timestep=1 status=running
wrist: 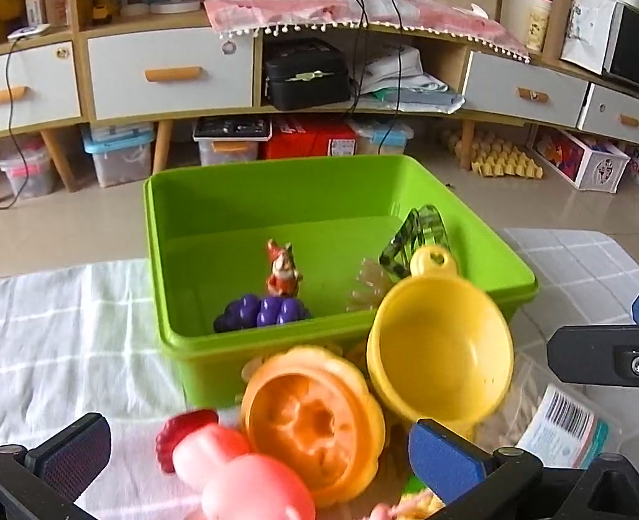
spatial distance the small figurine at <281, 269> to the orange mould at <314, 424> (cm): 11.0
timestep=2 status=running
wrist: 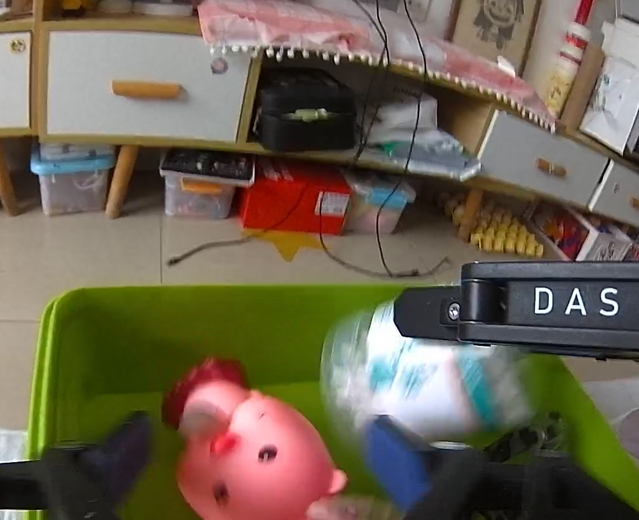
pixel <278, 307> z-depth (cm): 21.9
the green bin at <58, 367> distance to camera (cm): 14.9
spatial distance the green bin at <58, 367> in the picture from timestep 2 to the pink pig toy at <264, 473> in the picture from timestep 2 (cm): 8.8
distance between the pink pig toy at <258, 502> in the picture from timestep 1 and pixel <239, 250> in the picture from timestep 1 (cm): 25.2
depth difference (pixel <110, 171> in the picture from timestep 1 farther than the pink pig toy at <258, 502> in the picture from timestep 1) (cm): 87.9
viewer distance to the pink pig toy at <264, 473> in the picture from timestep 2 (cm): 12.3
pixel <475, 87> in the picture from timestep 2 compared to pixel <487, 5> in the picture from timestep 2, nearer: pixel <475, 87> in the picture from timestep 2
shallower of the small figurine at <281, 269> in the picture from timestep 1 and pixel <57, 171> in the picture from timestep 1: small figurine at <281, 269> in the picture from timestep 1
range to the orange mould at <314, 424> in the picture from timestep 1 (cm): 24.0
